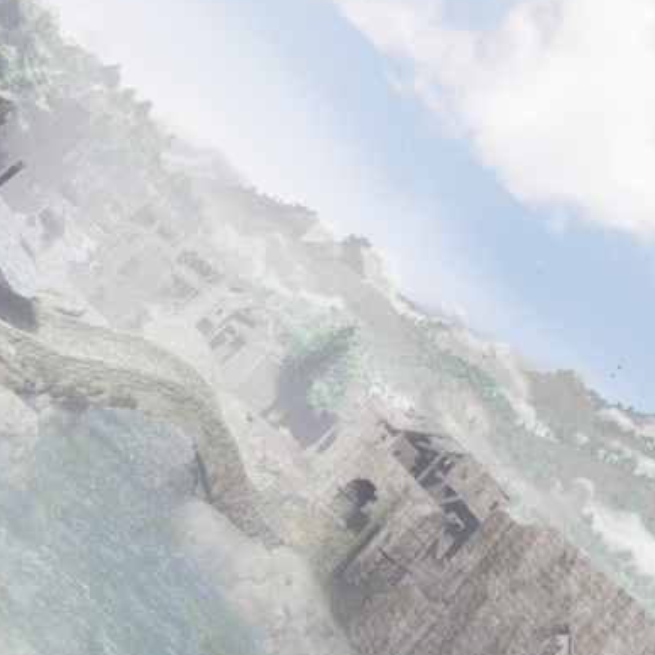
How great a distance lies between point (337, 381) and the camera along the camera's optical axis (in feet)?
179

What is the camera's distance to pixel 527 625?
26.5 meters

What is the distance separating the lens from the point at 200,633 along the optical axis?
2188cm

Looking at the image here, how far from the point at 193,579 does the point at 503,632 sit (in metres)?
14.3

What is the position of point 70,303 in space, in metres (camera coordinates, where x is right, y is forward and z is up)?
(-15.18, 33.34, 1.66)

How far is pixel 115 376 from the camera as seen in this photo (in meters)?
23.7

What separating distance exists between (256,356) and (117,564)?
40.6 m

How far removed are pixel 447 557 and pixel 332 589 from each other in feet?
93.1

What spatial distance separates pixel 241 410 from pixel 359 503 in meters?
13.4

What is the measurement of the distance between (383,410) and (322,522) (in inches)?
575

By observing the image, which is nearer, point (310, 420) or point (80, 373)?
point (80, 373)

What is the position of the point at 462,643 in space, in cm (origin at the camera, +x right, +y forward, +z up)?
(653, 2784, -1467)

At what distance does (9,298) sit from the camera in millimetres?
24328

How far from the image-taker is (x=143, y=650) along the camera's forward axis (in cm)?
1897

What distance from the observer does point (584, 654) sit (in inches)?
957

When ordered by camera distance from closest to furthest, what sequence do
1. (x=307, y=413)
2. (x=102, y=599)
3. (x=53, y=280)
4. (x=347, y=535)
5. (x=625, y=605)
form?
(x=102, y=599) → (x=625, y=605) → (x=347, y=535) → (x=53, y=280) → (x=307, y=413)

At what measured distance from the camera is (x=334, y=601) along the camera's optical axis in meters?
30.3

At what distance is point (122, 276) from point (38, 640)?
2712 inches

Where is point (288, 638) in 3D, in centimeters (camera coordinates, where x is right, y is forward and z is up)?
(-149, 2483, -1262)

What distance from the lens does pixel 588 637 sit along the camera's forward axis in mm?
24557

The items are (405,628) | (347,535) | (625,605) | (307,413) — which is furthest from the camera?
(307,413)

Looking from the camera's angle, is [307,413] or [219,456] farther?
[307,413]
